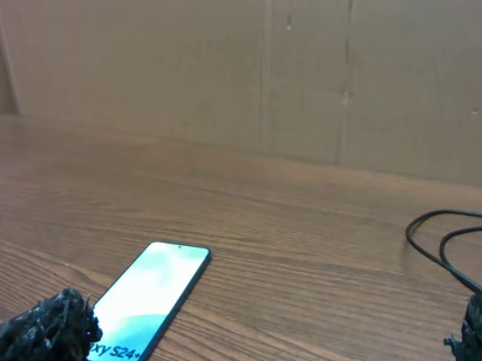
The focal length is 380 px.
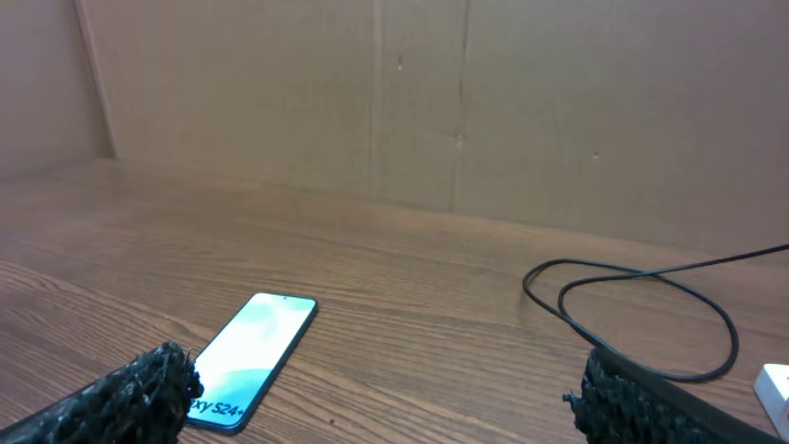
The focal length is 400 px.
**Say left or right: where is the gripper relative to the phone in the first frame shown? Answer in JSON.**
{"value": "right"}

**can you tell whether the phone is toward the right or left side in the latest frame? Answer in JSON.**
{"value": "left"}

